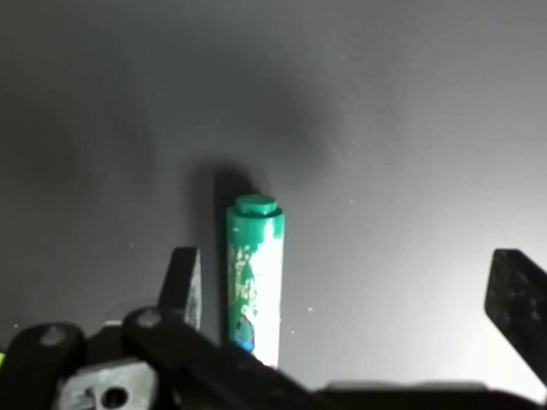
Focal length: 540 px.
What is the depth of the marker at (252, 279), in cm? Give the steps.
Real size ≈ 1.9 cm
Edge pixels: (226, 279), (282, 281)
Apparent size = √((282 − 226)² + (281 − 279)²) = 56 px
Depth = focal length × real size / apparent size = 540 × 1.9 / 56 = 18.3 cm
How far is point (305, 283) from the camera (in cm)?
20.5
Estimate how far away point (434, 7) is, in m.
0.18
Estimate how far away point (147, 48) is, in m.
0.17
